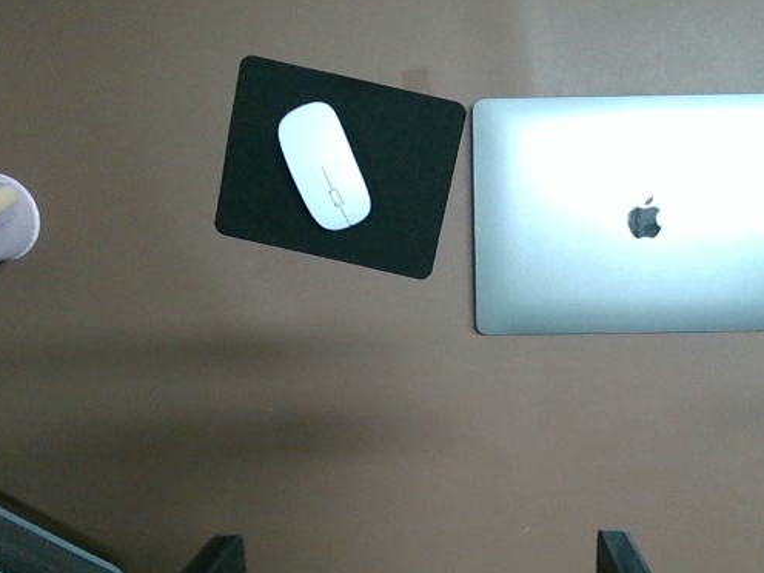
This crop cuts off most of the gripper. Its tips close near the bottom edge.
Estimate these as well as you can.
<question>The laptop is the target. How far do I shift sideways and vertically to align (mm)?</question>
<answer>right: 164 millimeters, then up: 126 millimeters</answer>
<question>The white mouse is the target. How far do I shift sideways and vertically to align (mm)?</question>
<answer>left: 114 millimeters, then up: 173 millimeters</answer>
<question>Tell me how far into the scene the white mouse sits, measured from the camera. (Unit: mm)</question>
<answer>517 millimeters</answer>
